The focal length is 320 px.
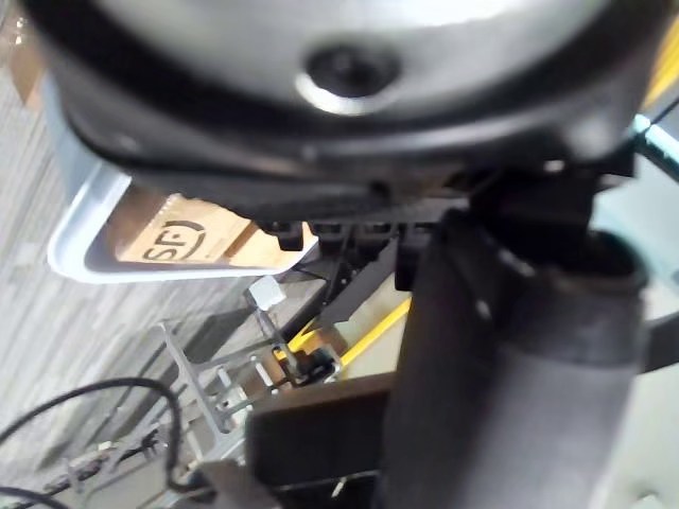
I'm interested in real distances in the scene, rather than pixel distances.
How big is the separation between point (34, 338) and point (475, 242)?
67.07 inches

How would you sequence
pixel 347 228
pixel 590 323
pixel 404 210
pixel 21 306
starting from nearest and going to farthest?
pixel 590 323, pixel 404 210, pixel 347 228, pixel 21 306

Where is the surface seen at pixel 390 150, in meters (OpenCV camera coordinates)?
(0.005, -0.018, 0.047)

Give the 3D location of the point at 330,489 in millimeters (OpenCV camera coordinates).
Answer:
(-13, 104, 153)

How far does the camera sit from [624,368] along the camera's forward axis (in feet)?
0.129

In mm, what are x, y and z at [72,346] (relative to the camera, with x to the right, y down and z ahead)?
(-1238, 314, 1369)

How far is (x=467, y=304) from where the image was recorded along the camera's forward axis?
0.047 metres

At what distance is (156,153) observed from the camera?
51 millimetres

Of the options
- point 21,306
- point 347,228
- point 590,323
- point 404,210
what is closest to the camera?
point 590,323

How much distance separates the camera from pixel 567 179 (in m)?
0.046

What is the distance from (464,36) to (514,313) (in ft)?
0.113

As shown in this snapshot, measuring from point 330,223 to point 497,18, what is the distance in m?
0.065

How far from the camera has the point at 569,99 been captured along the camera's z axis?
0.040 meters

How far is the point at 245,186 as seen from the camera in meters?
0.058

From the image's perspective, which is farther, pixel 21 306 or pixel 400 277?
pixel 21 306

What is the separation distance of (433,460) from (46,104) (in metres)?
0.530

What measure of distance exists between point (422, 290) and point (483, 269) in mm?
15

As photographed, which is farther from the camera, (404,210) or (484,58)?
(404,210)

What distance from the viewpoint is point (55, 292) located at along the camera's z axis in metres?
1.066

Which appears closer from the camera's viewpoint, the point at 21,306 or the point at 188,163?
the point at 188,163

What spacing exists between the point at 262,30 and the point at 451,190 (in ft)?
0.117

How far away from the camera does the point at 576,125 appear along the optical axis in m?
0.043

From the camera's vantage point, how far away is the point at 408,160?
0.159ft
